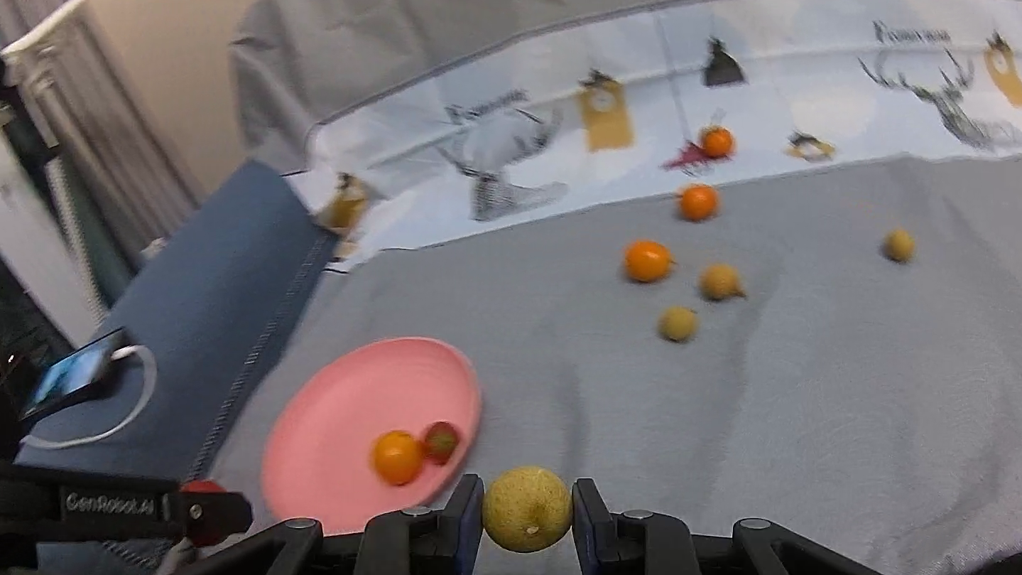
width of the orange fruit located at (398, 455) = 3.8 cm
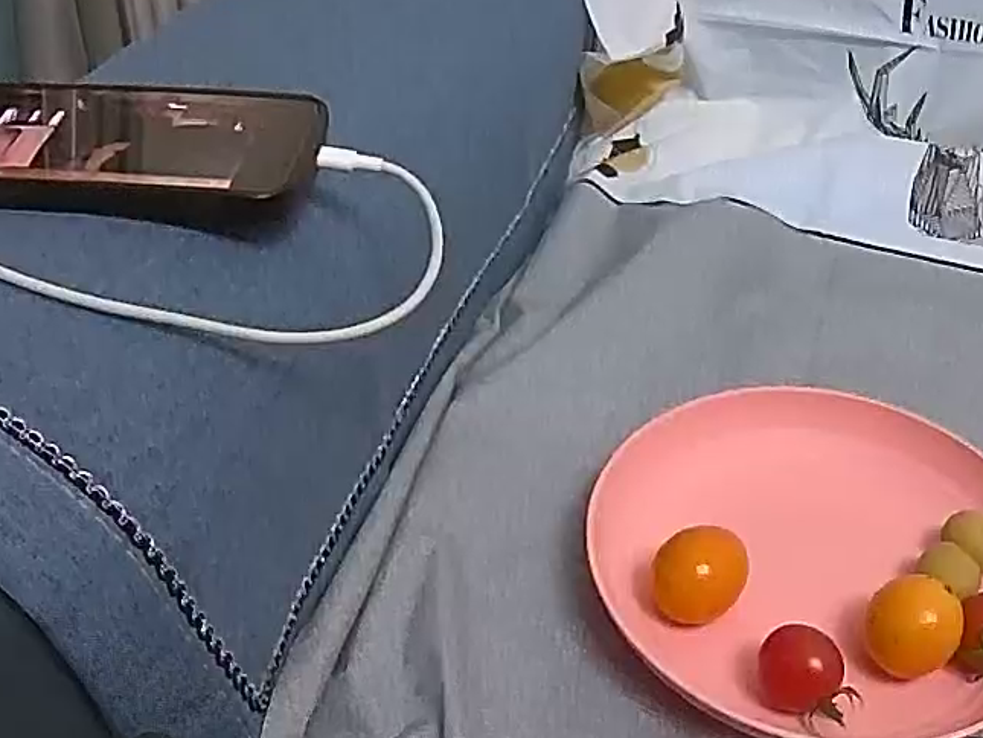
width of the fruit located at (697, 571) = 3.7 cm
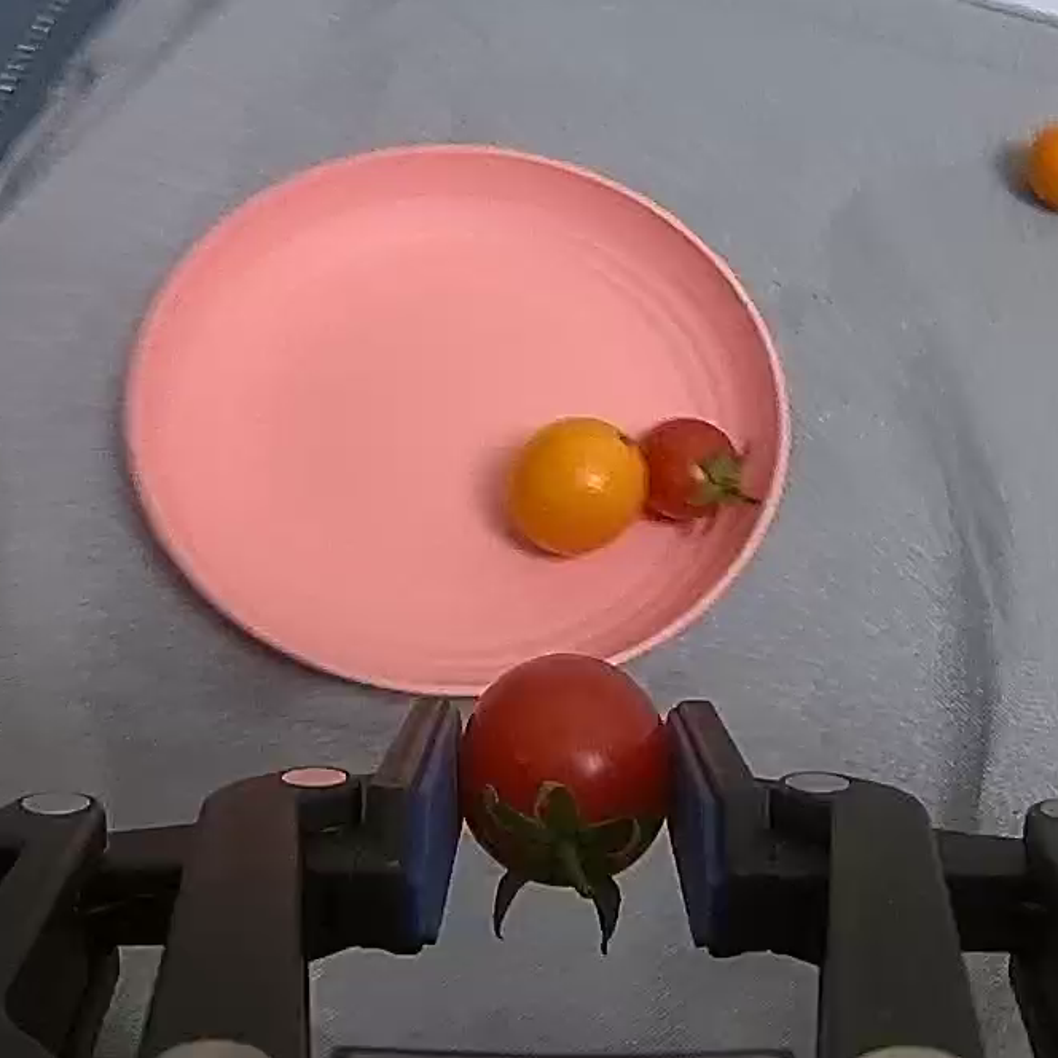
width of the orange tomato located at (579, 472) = 3.9 cm
